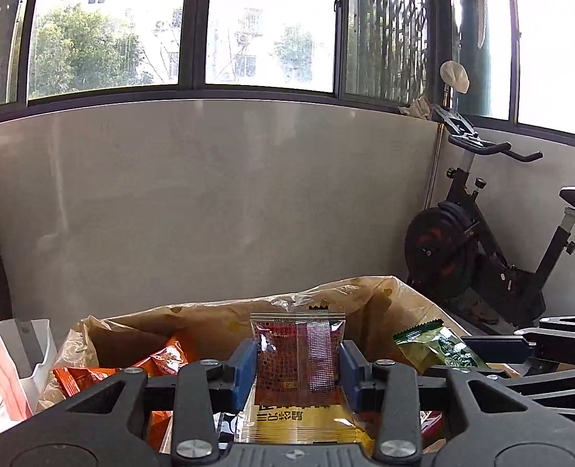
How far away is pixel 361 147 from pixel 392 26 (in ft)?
2.819

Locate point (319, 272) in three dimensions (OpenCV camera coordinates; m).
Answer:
(0.160, 0.196, 1.726)

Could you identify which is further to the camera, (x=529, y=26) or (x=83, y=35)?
(x=529, y=26)

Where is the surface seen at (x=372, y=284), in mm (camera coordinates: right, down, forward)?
(83, 48, 326)

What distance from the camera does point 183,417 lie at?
0.222ft

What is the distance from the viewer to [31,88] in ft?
3.316

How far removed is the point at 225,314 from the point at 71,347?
13.4 centimetres

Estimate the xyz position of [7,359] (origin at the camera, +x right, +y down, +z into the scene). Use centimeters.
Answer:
(-61.6, 25.5, 52.9)

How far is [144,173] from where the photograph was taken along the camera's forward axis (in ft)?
3.976

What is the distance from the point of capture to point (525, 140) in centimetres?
135.4

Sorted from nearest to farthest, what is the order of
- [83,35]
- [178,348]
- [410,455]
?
[410,455] → [178,348] → [83,35]

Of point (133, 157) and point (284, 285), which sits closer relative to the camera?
point (133, 157)

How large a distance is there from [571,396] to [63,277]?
145.9 centimetres

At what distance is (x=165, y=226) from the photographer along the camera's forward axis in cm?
130.4

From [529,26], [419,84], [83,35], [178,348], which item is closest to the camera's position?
[178,348]

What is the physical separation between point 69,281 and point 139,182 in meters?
0.486

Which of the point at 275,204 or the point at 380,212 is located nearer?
the point at 275,204

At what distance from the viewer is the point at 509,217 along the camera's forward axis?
147.3cm

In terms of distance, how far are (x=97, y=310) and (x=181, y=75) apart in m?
1.033

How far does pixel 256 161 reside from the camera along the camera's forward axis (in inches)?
55.49

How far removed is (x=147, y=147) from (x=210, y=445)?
1.295m

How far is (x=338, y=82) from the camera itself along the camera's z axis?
161.4 cm

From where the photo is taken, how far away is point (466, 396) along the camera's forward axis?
0.237 feet
